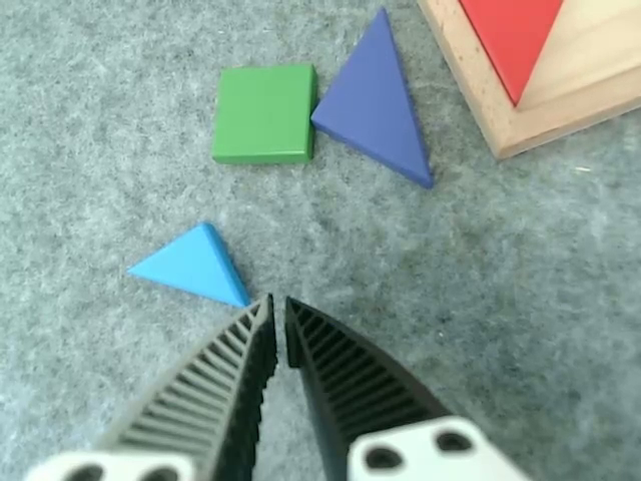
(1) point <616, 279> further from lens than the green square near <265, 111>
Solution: no
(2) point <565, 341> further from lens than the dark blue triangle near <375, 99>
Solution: no
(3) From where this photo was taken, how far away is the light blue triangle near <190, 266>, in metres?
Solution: Somewhere near 0.150 metres.
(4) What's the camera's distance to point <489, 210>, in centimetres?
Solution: About 14.4 centimetres.
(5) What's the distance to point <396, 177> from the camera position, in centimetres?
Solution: Looks like 15.3 centimetres.
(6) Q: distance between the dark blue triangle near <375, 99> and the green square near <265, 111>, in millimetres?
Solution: I get 38 millimetres.
